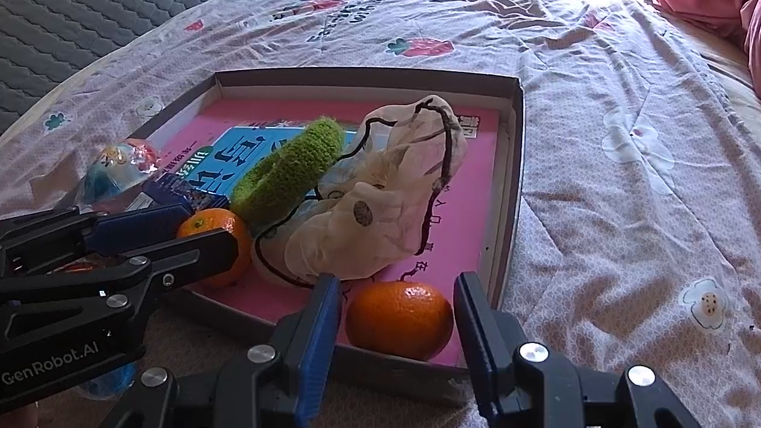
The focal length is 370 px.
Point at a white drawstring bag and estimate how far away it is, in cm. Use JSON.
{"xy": [369, 214], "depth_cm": 13.1}
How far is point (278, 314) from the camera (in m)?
0.15
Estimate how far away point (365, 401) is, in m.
0.13
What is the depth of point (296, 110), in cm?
30.8
